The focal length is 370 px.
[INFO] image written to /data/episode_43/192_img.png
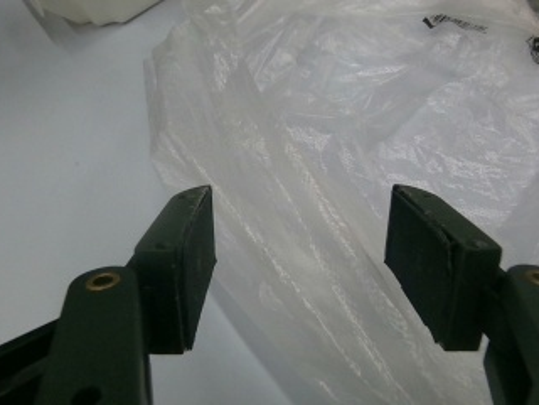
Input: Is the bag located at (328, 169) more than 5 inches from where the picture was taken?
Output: Yes
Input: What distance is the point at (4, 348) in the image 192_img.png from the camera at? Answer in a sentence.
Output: The point at (4, 348) in the image 192_img.png sits about 2.5 inches away.
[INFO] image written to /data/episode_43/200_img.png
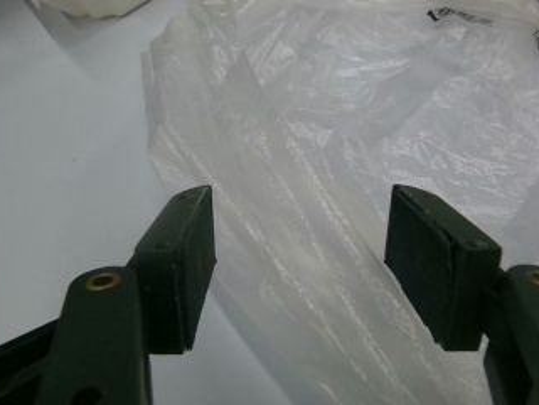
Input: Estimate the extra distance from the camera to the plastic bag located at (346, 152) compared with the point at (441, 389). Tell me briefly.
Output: Roughly 3.1 inches farther from the camera.
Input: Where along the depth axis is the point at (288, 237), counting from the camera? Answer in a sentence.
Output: I'd say 6.4 inches.
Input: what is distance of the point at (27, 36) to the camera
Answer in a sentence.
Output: The camera is 12.3 inches from the point at (27, 36).
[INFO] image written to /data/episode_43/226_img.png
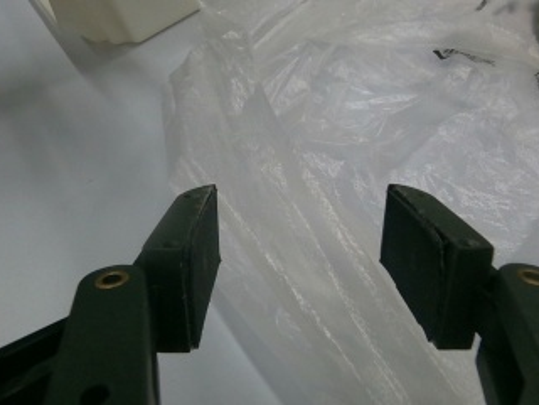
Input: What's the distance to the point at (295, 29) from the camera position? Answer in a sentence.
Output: The camera is 10.7 inches from the point at (295, 29).
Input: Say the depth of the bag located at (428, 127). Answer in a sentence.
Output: The bag located at (428, 127) sits about 7.7 inches away.
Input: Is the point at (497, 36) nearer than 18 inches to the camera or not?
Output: Yes
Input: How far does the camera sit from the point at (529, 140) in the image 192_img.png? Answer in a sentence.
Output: The camera is 6.5 inches from the point at (529, 140) in the image 192_img.png.
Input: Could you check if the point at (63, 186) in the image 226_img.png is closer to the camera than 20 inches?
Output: Yes
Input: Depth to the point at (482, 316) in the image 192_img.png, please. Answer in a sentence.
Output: It's 2.8 inches away.
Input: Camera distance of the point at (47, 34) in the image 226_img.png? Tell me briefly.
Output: Maybe 13.7 inches.
